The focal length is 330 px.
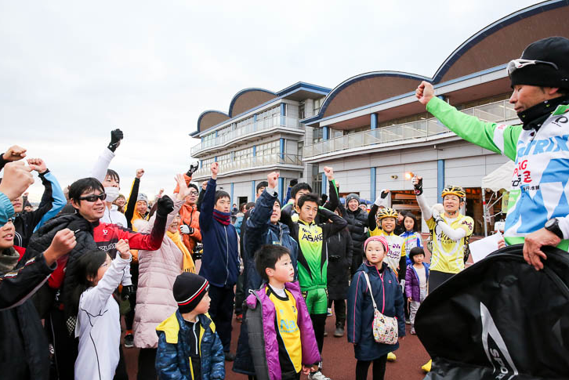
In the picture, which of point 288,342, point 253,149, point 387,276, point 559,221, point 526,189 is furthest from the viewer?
point 253,149

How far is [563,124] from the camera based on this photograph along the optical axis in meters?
1.61

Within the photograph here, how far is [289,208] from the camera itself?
4.80 m

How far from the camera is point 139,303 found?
3481 millimetres

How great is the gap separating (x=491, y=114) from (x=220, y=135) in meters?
31.7

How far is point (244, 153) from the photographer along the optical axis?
35582 millimetres

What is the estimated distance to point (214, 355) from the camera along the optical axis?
106 inches

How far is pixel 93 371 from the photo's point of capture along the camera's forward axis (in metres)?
2.64

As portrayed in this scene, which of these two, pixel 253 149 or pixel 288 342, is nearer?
pixel 288 342

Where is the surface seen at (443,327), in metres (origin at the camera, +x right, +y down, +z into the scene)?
(0.73, 0.63, 1.54)

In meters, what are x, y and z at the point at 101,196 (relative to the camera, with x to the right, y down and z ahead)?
(-1.71, 0.06, 3.12)

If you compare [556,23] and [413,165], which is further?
[413,165]

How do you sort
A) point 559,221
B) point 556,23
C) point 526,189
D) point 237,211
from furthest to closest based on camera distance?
1. point 237,211
2. point 556,23
3. point 526,189
4. point 559,221

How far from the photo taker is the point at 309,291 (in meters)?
4.09

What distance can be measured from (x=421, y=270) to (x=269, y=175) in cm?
394

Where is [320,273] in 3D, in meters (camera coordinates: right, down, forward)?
(0.45, 1.04, 4.19)

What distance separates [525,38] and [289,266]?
17966 mm

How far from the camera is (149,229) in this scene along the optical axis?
3.70m

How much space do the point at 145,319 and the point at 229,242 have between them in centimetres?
159

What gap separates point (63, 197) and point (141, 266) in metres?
1.10

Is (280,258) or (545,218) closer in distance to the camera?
(545,218)

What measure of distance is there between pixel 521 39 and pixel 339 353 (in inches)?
681

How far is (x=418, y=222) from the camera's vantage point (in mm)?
19003
